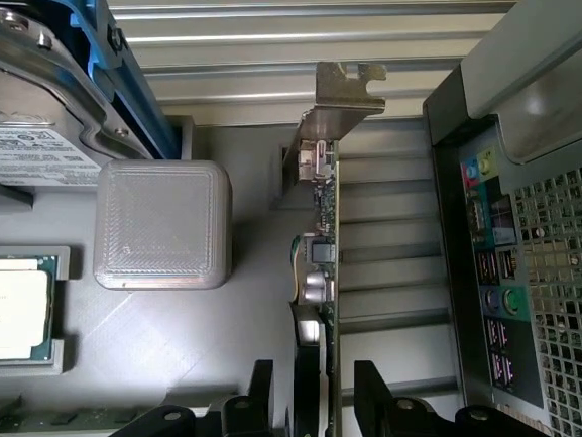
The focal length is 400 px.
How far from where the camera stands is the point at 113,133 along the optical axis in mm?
137

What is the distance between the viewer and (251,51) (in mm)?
250

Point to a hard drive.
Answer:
[13,97]

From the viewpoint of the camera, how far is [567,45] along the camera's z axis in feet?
0.440

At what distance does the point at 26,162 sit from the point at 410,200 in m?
0.198

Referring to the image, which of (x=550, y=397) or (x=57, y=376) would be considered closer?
(x=550, y=397)

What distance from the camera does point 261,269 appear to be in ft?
0.732

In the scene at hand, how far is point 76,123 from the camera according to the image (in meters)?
0.123

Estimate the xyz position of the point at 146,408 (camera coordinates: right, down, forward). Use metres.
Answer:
(-0.076, 0.101, 0.207)

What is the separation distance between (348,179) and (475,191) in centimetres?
7.1

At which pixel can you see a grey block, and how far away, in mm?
(163, 222), 83 mm

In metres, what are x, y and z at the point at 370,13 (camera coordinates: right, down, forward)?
(0.052, -0.135, 0.261)

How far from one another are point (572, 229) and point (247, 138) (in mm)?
165

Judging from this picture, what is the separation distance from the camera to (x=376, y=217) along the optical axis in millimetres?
239

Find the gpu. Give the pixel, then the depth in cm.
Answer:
(323, 268), 15.3 cm

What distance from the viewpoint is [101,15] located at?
0.092 m

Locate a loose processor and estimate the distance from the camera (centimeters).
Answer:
(3, 309), 19.6 centimeters

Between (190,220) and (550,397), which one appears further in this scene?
(550,397)

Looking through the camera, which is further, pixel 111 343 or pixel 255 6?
pixel 255 6

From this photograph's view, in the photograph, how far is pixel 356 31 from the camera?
25.8 centimetres

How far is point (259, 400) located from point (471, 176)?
0.556ft
